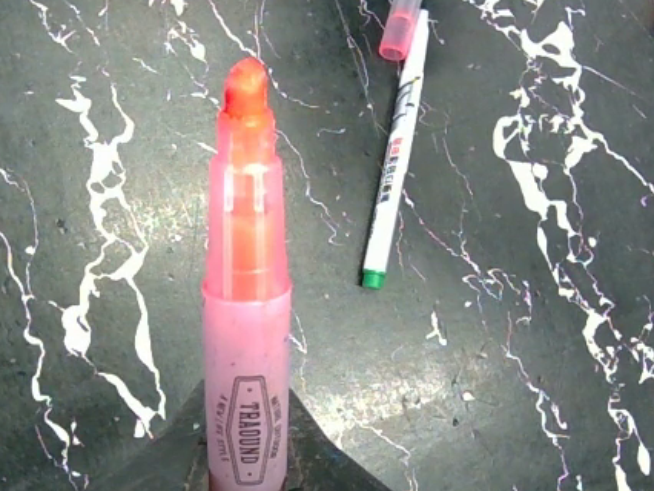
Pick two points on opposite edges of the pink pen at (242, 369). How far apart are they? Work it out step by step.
True size ≈ 1.1 cm
Edges: (206, 369), (289, 369)
Size in pixels = 289 − 206 = 83 px
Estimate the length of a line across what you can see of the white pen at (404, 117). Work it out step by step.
True size ≈ 13.0 cm
Edges: (371, 287), (426, 11)
Size in pixels = √((426 − 371)² + (287 − 11)²) = 281 px
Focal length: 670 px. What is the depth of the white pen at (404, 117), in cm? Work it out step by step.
Distance = focal length × true size ÷ size in pixels = 670 × 13.0 ÷ 281 = 31.0 cm
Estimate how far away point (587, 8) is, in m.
0.320
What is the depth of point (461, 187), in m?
0.308
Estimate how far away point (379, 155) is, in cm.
30.2
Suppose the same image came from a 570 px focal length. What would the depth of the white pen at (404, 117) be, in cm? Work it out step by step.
Distance = focal length × true size ÷ size in pixels = 570 × 13.0 ÷ 281 = 26.4 cm
